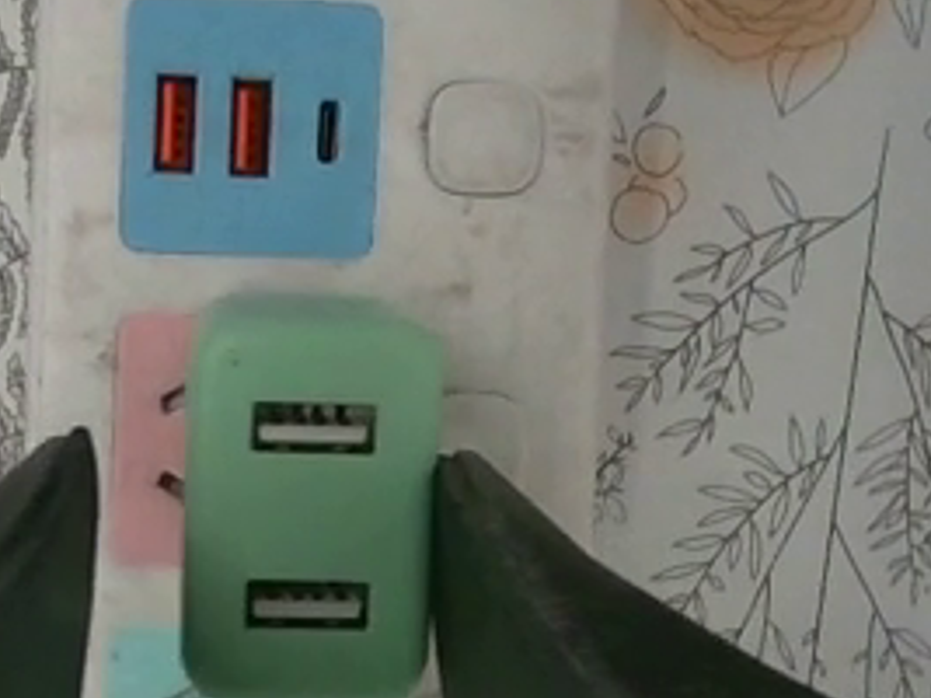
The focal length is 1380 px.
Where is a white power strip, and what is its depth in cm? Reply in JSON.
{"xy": [489, 134], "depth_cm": 18.3}
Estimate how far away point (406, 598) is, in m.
0.139
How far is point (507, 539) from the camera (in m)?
0.115
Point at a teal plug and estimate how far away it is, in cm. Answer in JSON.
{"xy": [312, 396], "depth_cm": 13.7}
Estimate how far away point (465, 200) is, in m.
0.184
